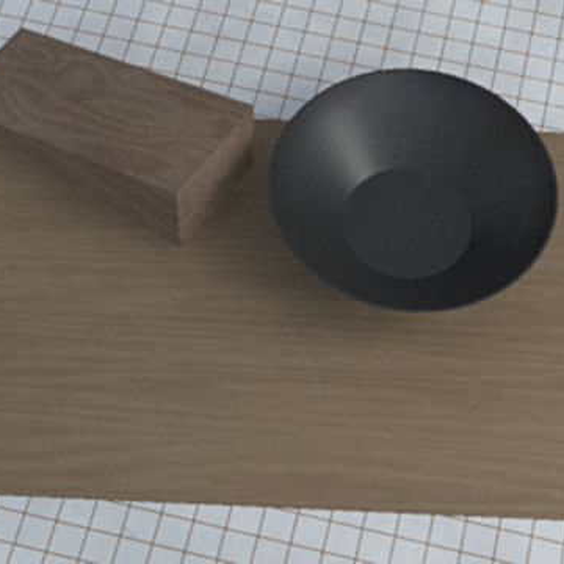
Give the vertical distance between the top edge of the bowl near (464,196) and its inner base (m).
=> 0.04
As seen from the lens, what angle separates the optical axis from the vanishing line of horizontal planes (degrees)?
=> 61
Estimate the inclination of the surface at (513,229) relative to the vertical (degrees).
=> 48
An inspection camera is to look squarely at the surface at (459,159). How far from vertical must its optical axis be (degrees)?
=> 40
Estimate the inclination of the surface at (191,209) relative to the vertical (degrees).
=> 0
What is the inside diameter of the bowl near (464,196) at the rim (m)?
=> 0.16
